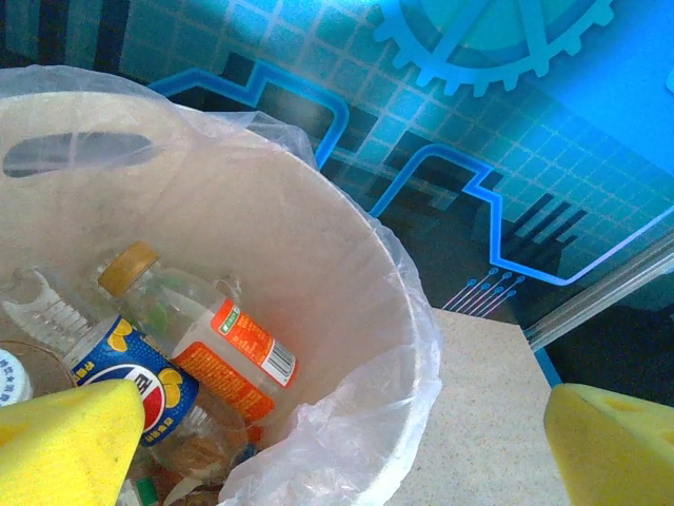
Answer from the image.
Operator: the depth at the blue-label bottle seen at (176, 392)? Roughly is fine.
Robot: The depth of the blue-label bottle seen at (176, 392) is 11 inches.
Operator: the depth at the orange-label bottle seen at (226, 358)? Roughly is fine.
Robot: The depth of the orange-label bottle seen at (226, 358) is 11 inches.
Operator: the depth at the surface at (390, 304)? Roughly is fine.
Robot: The depth of the surface at (390, 304) is 10 inches.
